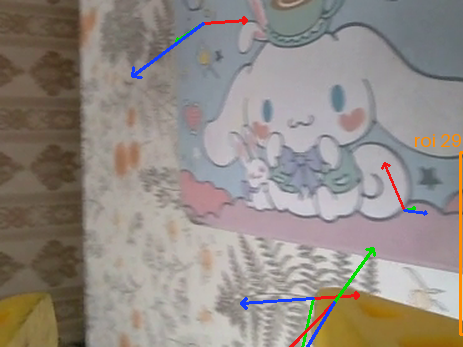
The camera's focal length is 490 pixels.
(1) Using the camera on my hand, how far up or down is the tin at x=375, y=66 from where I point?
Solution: up 30 millimeters
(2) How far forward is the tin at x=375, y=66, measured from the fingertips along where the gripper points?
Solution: 58 millimeters
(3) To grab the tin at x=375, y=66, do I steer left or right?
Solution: right
